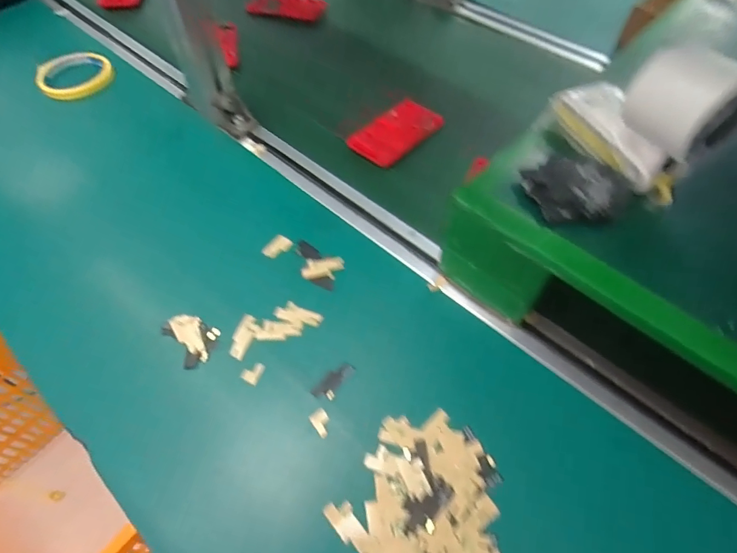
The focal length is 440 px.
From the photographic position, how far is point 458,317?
40.4 centimetres

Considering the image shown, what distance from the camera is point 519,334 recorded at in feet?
1.279

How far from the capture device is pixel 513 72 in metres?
0.709

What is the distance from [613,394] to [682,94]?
0.230 meters

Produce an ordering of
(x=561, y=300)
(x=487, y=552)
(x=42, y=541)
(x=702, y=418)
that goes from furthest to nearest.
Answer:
1. (x=42, y=541)
2. (x=561, y=300)
3. (x=702, y=418)
4. (x=487, y=552)

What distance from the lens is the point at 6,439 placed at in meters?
0.902

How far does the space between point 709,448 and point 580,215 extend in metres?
0.208

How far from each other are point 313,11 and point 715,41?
1.766 feet

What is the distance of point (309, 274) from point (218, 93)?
261mm

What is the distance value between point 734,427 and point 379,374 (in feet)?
0.942

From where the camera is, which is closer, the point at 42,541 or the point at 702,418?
the point at 702,418

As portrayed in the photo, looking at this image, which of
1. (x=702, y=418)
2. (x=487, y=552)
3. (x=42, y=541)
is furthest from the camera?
(x=42, y=541)

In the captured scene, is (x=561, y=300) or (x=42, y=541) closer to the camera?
(x=561, y=300)

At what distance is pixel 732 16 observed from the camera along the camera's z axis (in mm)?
516

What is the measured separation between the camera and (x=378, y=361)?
1.291 ft

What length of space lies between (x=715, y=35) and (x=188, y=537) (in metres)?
0.724

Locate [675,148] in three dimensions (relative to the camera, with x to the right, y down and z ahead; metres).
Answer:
(0.200, -0.083, 0.285)

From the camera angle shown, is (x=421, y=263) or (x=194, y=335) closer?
(x=194, y=335)

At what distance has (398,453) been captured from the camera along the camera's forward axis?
33.3cm

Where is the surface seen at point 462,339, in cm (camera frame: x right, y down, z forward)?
(8.7, 5.8, 40.2)

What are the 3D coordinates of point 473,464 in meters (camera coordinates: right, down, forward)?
(0.079, 0.142, 0.329)

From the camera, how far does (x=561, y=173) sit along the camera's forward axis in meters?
0.324

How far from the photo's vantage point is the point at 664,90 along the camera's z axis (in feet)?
0.930
